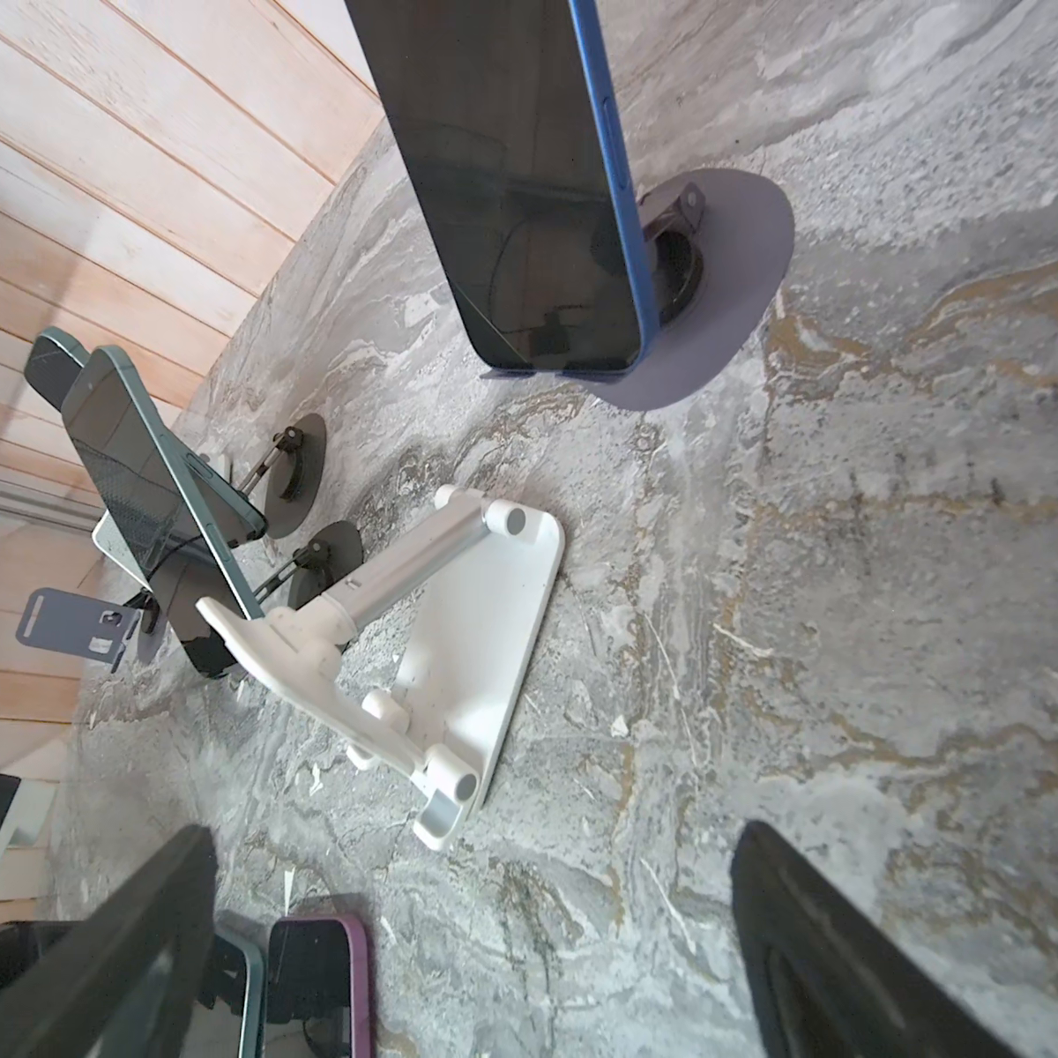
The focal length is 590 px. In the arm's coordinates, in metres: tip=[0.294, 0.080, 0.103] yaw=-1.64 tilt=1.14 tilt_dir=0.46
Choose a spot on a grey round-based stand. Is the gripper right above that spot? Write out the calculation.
Grey round-based stand: at (744, 233)
Going straight down, the gripper lands at: (732, 836)
Gap right in the picture ≈ 0.039 m
Gap up in the picture ≈ 0.166 m
Picture right, in the arm's axes = (cos(yaw), sin(yaw)) = (cos(-1.64), sin(-1.64)) = (-0.069, -0.998)
Picture up, in the arm's axes = (-sin(yaw), cos(yaw)) = (0.998, -0.069)
Move = gap right × picture right + gap up × picture up = 0.039 × (-0.069, -0.998) + 0.166 × (0.998, -0.069) = (0.163, -0.050) m
Target = tip + move = (0.294, 0.080) + (0.163, -0.050) = (0.457, 0.030) m
Distance to move = √(0.163² + (-0.050)²) = 0.170 m
Lined up (within 0.02 m)? 0.170 ≥ 0.02, so no
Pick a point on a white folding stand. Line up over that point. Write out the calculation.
White folding stand: at (456, 681)
Going straight down, the gripper lands at: (732, 836)
Gap right in the picture ≈ -0.097 m
Gap up in the picture ≈ 0.049 m
Picture right, in the arm's axes = (cos(yaw), sin(yaw)) = (cos(-1.64), sin(-1.64)) = (-0.069, -0.998)
Picture up, in the arm's axes = (-sin(yaw), cos(yaw)) = (0.998, -0.069)
Move = gap right × picture right + gap up × picture up = -0.097 × (-0.069, -0.998) + 0.049 × (0.998, -0.069) = (0.056, 0.093) m
Target = tip + move = (0.294, 0.080) + (0.056, 0.093) = (0.350, 0.173) m
Distance to move = √(0.056² + 0.093²) = 0.109 m
Lined up before moving (within 0.02 m)? 0.109 ≥ 0.02, so no
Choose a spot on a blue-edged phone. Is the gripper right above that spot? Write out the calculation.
Blue-edged phone: at (491, 75)
Going straight down, the gripper lands at: (732, 836)
Gap right in the picture ≈ 0.022 m, after correcting for the viewing angle (in raw pixels, the point is left of the landing spot)
Gap up in the picture ≈ 0.151 m
Picture right, in the arm's axes = (cos(yaw), sin(yaw)) = (cos(-1.64), sin(-1.64)) = (-0.069, -0.998)
Picture up, in the arm's axes = (-sin(yaw), cos(yaw)) = (0.998, -0.069)
Move = gap right × picture right + gap up × picture up = 0.022 × (-0.069, -0.998) + 0.151 × (0.998, -0.069) = (0.149, -0.032) m
Target = tip + move = (0.294, 0.080) + (0.149, -0.032) = (0.443, 0.048) m
Distance to move = √(0.149² + (-0.032)²) = 0.152 m
Lined up (within 0.02 m)? 0.152 ≥ 0.02, so no
